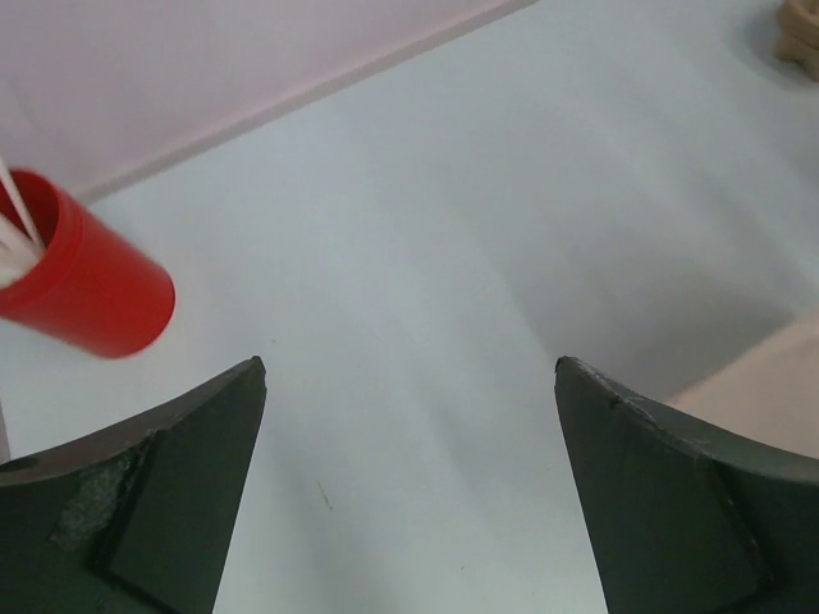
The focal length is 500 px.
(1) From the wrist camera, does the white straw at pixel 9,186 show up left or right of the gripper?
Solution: left
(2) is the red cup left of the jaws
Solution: yep
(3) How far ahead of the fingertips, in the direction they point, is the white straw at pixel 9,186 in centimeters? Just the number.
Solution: 22.1
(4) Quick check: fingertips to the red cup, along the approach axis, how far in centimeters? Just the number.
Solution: 17.5
